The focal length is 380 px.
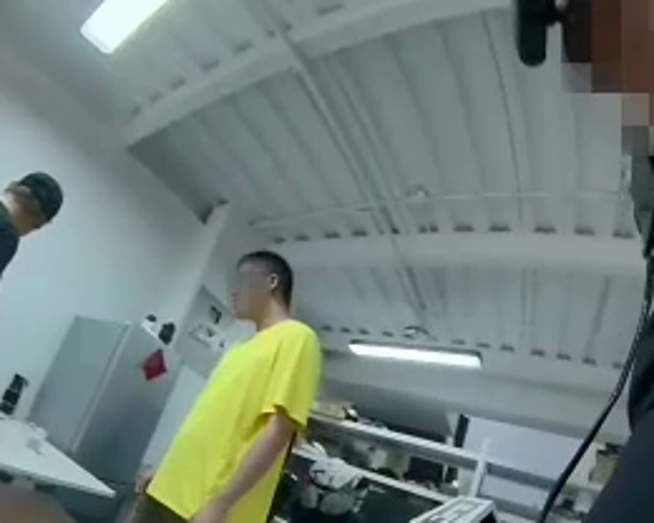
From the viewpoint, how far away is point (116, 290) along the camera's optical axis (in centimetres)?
227.2

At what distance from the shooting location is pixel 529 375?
11.517ft

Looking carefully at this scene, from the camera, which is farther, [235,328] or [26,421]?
[235,328]

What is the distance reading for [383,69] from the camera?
6.437 feet

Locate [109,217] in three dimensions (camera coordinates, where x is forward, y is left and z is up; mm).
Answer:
(2303, 1393, 366)

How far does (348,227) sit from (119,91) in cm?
188.8

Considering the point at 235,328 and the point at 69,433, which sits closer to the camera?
the point at 69,433

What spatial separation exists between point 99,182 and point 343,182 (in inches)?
63.20

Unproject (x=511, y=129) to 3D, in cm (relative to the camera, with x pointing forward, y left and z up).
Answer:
(201.6, -93.6, 68.4)

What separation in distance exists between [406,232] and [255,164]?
1.151 metres

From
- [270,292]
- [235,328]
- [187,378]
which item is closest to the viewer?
[270,292]

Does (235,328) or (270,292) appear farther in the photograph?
(235,328)

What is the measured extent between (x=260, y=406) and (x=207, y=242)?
2131mm

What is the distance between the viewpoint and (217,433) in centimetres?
96.7

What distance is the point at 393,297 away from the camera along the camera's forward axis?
3.666m

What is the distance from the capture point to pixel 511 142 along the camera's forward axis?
6.790 feet

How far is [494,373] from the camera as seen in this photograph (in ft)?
12.444

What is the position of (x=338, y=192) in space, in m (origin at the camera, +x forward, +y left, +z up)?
(2.792, -0.083, 0.476)

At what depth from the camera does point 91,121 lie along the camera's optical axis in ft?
7.478

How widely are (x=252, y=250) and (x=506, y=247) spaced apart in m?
1.914

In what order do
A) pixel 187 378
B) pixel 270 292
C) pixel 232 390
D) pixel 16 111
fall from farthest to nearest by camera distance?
pixel 187 378
pixel 16 111
pixel 270 292
pixel 232 390

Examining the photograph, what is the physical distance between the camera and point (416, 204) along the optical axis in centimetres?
265.4

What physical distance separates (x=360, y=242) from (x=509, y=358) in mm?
1903
